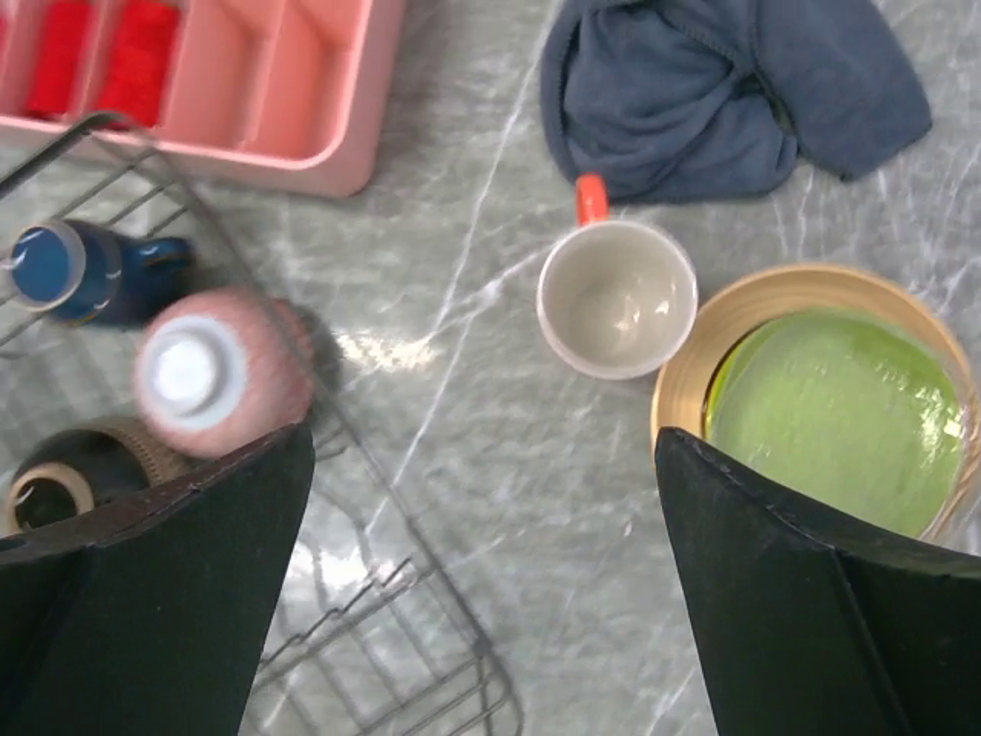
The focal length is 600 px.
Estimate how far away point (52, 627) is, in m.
0.066
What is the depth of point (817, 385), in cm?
36.6
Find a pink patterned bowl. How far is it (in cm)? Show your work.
Location: (219, 379)
Edge pixels: (138, 406), (305, 331)
Size in pixels = sqrt((305 - 138)^2 + (406 - 331)^2) = 183 px
Actual size: about 10.9 cm
Distance = focal length * actual size / size in pixels = 600 * 10.9 / 183 = 35.7 cm
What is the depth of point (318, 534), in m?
0.419
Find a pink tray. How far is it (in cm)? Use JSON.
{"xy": [278, 88], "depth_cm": 38.6}
